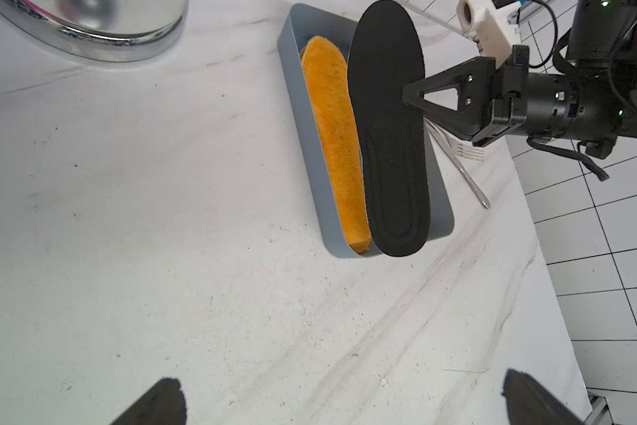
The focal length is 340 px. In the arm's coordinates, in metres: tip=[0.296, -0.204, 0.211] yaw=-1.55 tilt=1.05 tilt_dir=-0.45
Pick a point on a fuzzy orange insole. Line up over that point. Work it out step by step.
Fuzzy orange insole: at (324, 62)
Spot straight below the gripper: (159, 371)
Error right in the image ≈ 0.114 m
Error up in the image ≈ 0.298 m
Image right, in the arm's axes = (cos(yaw), sin(yaw)) = (cos(-1.55), sin(-1.55)) = (0.021, -1.000)
Image up, in the arm's axes = (-sin(yaw), cos(yaw)) = (1.000, 0.021)
Move = error right · image right + error up · image up = 0.114 · (0.021, -1.000) + 0.298 · (1.000, 0.021) = (0.300, -0.108) m
New position = tip + move = (0.296, -0.204) + (0.300, -0.108) = (0.596, -0.312) m
Length of the move = √(0.300² + (-0.108)²) = 0.319 m
Lined up before the move (within 0.02 m)? 0.319 ≥ 0.02, so no
